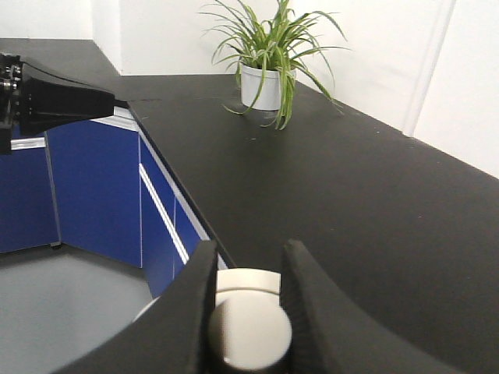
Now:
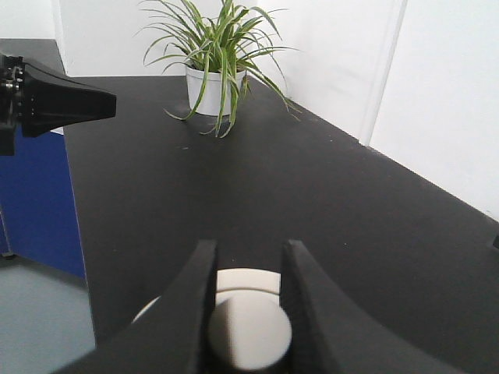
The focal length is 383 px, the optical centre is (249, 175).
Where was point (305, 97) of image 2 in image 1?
[344, 93]
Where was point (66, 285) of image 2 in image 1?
[114, 272]
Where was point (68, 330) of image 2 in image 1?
[123, 313]
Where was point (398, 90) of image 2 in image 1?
[443, 86]
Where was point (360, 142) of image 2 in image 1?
[404, 134]
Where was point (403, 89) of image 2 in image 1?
[449, 84]
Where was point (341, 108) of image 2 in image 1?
[384, 103]
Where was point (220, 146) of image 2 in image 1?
[283, 137]
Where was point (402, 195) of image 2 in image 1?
[456, 179]
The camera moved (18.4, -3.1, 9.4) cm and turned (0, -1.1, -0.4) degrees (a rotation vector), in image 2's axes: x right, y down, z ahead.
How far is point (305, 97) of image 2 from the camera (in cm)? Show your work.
Match in image 1: (344, 93)
Lens distortion: small
Corrected for the turn = (344, 93) rotated by (0, 1.1, 0.4) degrees = (352, 93)
Disparity in x = 352 − 305 = 47 px
Pixels from centre = 352 − 249 = 103 px
Depth = (focal length × move right − pixels from centre × move ahead) ÷ disparity = (383 × 18.4 − 103 × 9.4) ÷ 47 = (7047.2 − 968.2) ÷ 47 = 6079 ÷ 47 = 129.3 cm
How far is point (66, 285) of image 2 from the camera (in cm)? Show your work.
Match in image 1: (114, 272)
Lens distortion: small
Corrected for the turn = (114, 272) rotated by (0, 1.1, 0.4) degrees = (122, 270)
Disparity in x = 122 − 66 = 56 px
Pixels from centre = 122 − 249 = -127 px
Depth = (focal length × move right − pixels from centre × move ahead) ÷ disparity = (383 × 18.4 − (-127) × 9.4) ÷ 56 = (7047.2 − (-1193.8)) ÷ 56 = 8241 ÷ 56 = 147.2 cm
